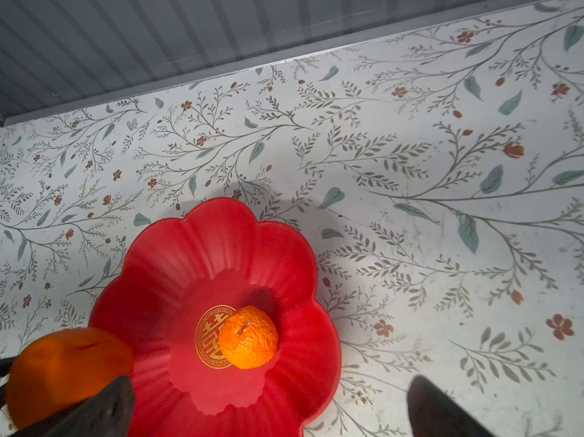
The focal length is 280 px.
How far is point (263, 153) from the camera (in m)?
0.349
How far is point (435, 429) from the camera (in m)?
0.082
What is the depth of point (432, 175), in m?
0.276
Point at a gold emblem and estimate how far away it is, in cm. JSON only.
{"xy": [210, 323], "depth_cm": 29.8}
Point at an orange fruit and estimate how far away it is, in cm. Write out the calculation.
Pixel: (249, 331)
Opposite edges: (224, 355), (273, 322)
Size in pixels = sqrt((273 - 224)**2 + (355 - 322)**2) = 59 px
Real size ~ 5.0 cm
Depth = focal length * real size / size in pixels = 280 * 5.0 / 59 = 23.7 cm
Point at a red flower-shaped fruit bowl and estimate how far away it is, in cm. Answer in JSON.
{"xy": [221, 418], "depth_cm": 26.0}
